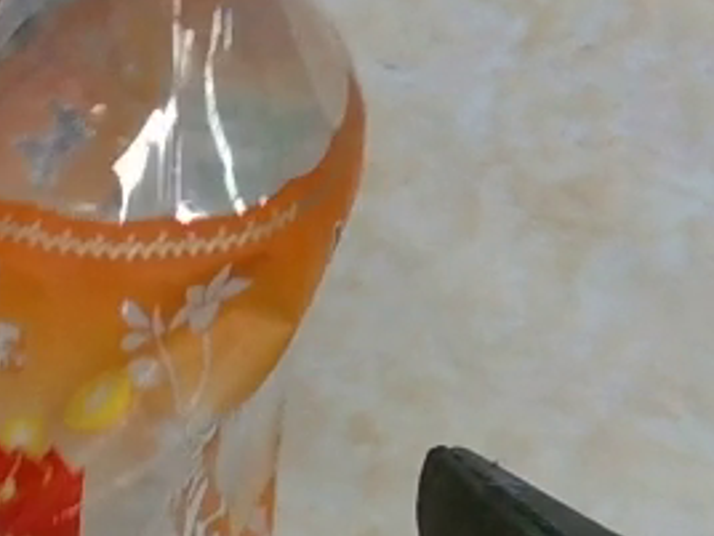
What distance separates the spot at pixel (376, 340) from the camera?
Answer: About 43.6 centimeters.
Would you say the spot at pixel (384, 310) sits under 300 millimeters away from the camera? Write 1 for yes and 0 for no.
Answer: 0
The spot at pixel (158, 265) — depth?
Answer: The spot at pixel (158, 265) sits about 14.3 centimeters away.
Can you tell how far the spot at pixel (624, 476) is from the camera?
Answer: About 41.9 centimeters.
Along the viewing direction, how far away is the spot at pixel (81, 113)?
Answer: Maybe 14.4 centimeters.
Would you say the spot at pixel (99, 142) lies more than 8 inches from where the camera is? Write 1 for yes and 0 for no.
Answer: 0
